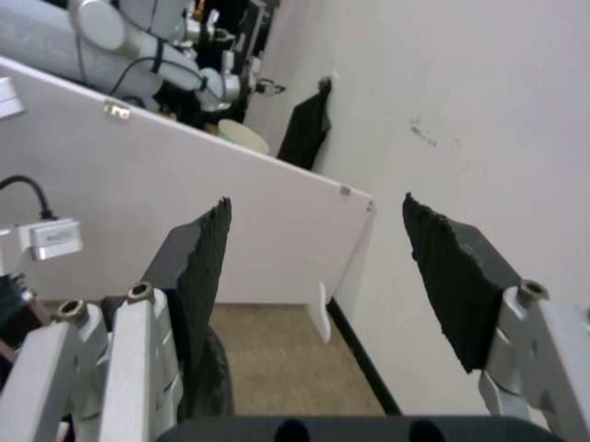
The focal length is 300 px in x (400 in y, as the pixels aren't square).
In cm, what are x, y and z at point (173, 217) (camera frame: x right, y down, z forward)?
(-32.8, -0.9, 80.2)

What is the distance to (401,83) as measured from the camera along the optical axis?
1.25 metres

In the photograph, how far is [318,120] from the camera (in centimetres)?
157.6

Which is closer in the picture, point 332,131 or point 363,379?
point 363,379

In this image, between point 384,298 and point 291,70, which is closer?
point 384,298

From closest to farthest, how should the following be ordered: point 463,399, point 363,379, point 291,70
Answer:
point 463,399 < point 363,379 < point 291,70

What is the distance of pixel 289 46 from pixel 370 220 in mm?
1139

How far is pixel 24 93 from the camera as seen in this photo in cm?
55.8

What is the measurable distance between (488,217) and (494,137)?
197mm

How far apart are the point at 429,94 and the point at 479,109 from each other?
0.20 metres

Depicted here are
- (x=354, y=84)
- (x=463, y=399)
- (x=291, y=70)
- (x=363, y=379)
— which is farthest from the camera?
(x=291, y=70)

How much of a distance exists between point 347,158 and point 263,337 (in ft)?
2.44

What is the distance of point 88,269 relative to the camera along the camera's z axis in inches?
29.29

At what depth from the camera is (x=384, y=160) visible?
1264mm

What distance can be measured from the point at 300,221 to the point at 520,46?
80.8 cm

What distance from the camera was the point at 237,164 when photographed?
2.768 ft

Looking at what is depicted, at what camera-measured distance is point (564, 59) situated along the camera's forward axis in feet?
2.79

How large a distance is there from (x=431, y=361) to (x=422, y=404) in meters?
0.12

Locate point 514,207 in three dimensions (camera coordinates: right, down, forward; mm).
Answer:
(651, -30, 891)

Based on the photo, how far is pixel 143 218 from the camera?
2.504 ft

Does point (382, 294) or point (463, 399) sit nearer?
point (463, 399)

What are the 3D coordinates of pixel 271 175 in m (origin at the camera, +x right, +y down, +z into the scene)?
(-0.073, -0.106, 0.919)

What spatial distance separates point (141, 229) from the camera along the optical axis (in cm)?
77.3
